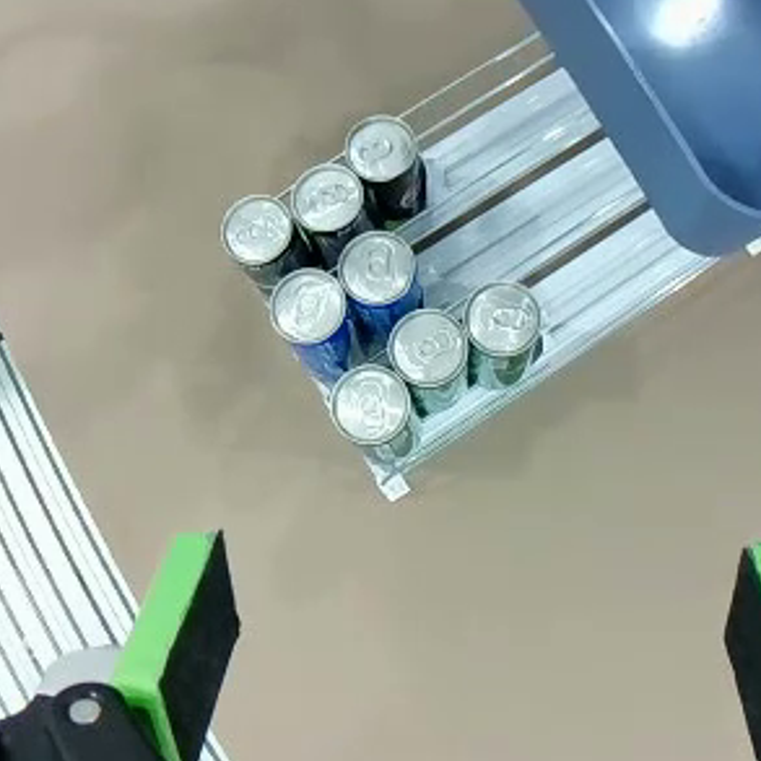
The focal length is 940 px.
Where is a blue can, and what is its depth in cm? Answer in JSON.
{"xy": [377, 263], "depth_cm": 62.2}
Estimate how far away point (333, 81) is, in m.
0.816
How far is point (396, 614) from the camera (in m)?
0.697
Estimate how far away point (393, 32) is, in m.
0.828
